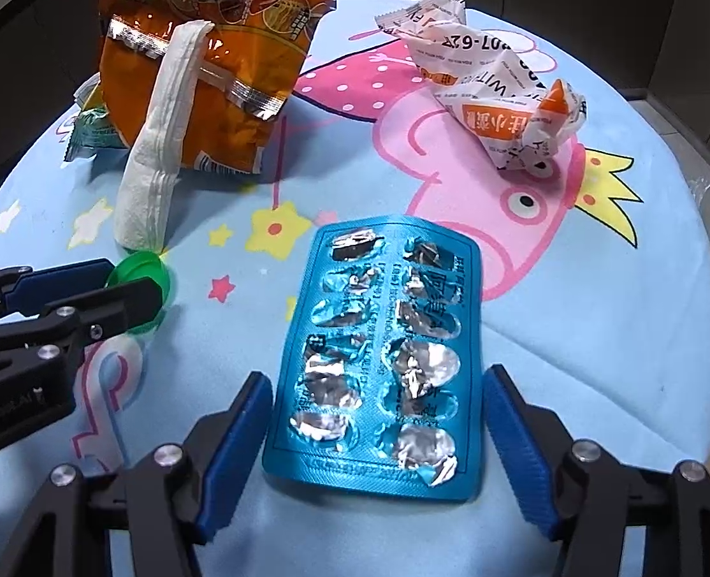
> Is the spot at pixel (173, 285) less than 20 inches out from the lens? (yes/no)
yes
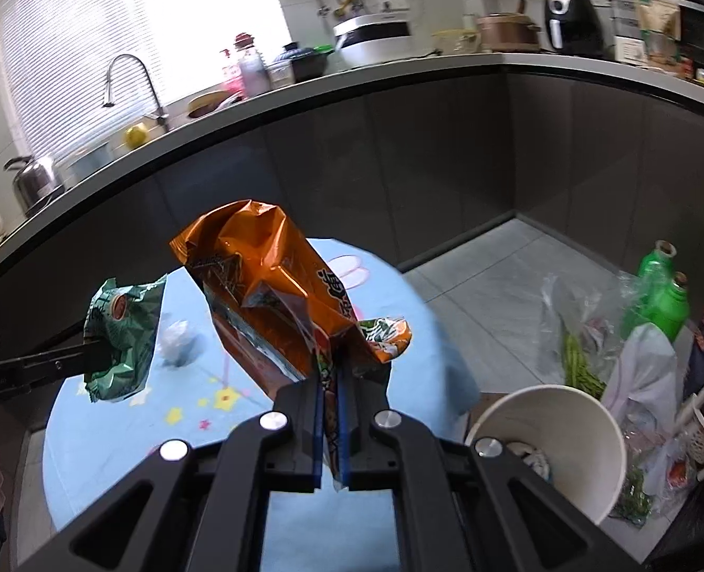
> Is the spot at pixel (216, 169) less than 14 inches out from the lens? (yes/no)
no
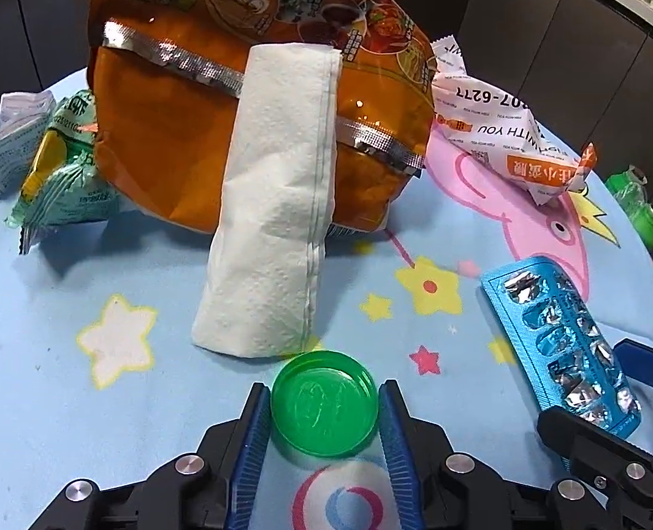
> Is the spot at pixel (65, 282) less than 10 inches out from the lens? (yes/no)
yes
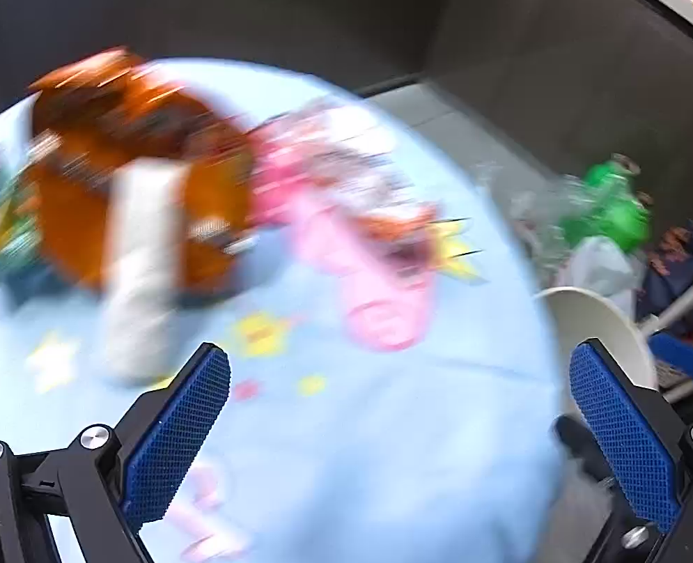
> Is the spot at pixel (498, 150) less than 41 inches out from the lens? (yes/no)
no
